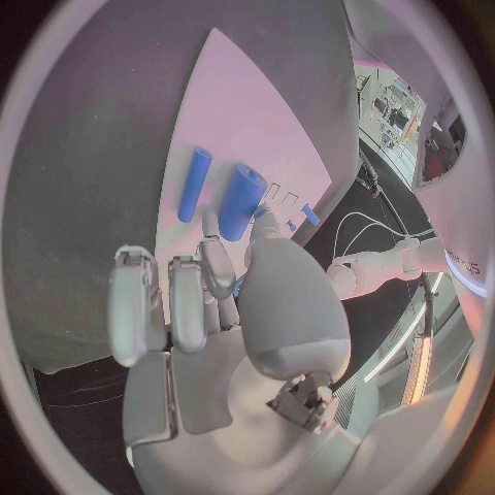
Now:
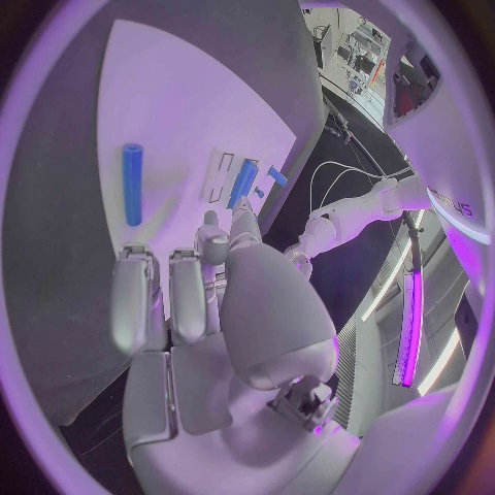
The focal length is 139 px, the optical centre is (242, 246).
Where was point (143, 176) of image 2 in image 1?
[203, 179]
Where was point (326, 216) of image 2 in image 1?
[348, 264]
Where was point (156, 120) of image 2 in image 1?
[227, 133]
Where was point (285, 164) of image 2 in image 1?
[317, 204]
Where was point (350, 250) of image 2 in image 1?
[364, 305]
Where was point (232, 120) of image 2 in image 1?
[285, 155]
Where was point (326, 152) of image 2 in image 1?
[355, 202]
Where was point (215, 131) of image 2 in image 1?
[269, 161]
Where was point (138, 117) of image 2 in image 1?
[214, 124]
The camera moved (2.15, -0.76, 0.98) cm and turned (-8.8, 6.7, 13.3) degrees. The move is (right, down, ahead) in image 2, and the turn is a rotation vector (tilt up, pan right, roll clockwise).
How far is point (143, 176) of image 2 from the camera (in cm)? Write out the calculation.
Match in image 1: (203, 179)
Lens distortion: too large to triangulate
Depth ≈ 9.0 cm
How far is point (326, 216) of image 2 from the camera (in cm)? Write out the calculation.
Match in image 1: (348, 264)
Lens distortion: too large to triangulate
Depth ≈ 38.7 cm
